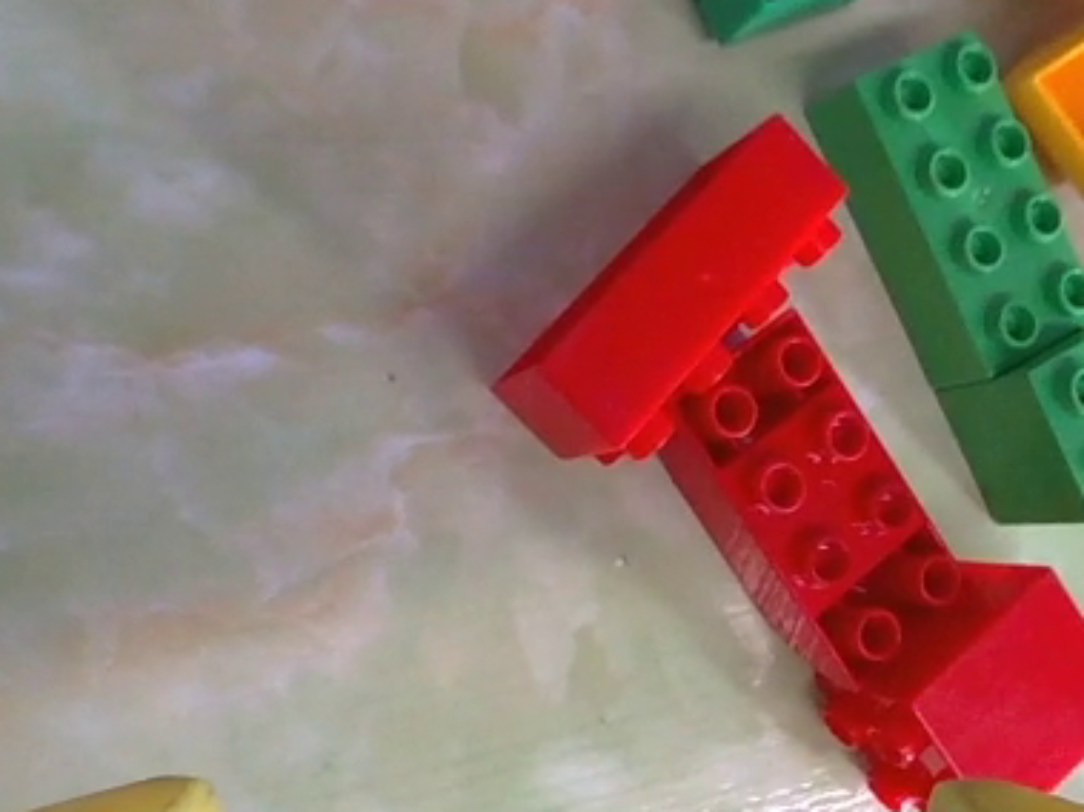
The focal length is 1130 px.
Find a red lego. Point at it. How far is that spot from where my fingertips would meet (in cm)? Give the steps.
Where the fingertips would meet: at (570, 765), depth: about 9.5 cm
Red lego: at (636, 341), depth: about 18.2 cm
Forward = object depth - fingertip depth = 18.2 - 9.5 = 8.7 cm
Right of the fingertips: about 1.2 cm
Down from the fingertips: about -4.1 cm
Distance = sqrt(forward^2 + right^2 + down^2) = sqrt(8.7^2 + 1.2^2 + (-4.1)^2) = 9.7 cm
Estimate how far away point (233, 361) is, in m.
0.192
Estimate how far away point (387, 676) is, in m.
0.195
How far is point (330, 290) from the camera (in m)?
0.199
